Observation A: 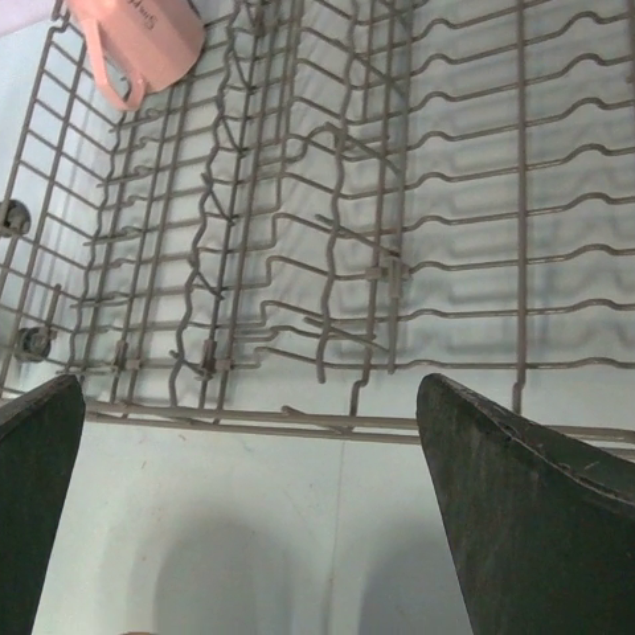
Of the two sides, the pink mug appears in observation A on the left.
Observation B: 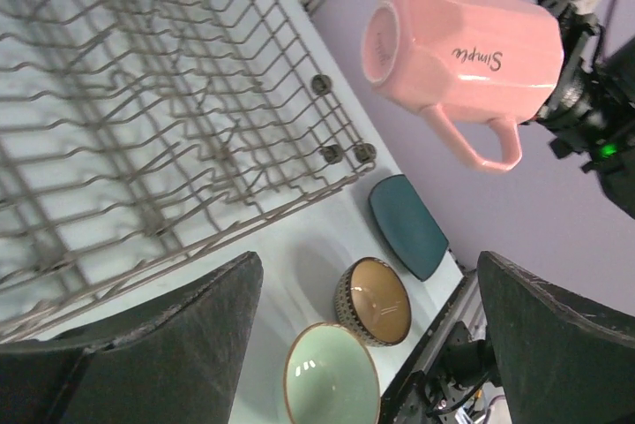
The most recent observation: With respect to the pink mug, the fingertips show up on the left side of the frame.
